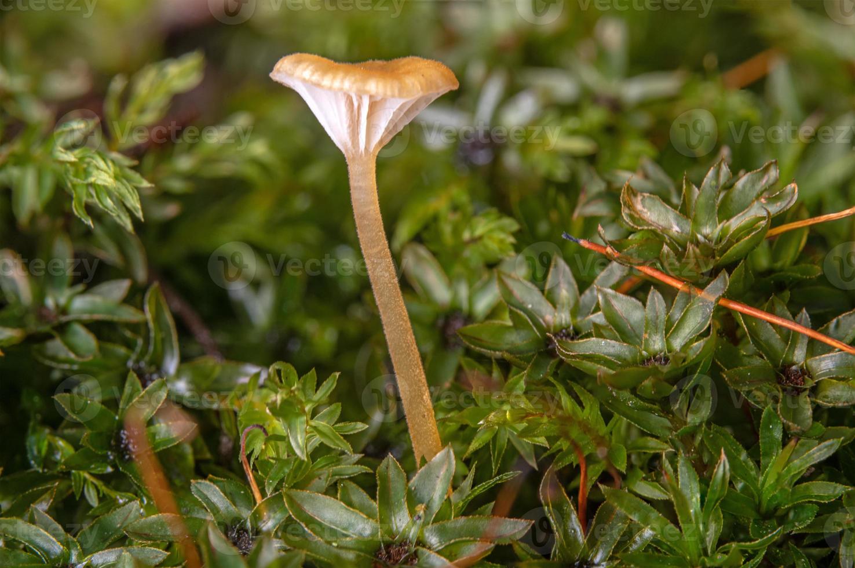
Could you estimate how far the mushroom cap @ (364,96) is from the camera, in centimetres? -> 5.9 cm
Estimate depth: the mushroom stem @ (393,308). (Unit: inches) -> 2.5 in
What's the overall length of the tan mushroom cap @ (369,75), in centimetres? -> 1.1 cm
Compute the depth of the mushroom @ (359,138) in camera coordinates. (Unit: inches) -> 2.5 in
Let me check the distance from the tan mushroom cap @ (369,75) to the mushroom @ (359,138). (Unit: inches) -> 0.2 in
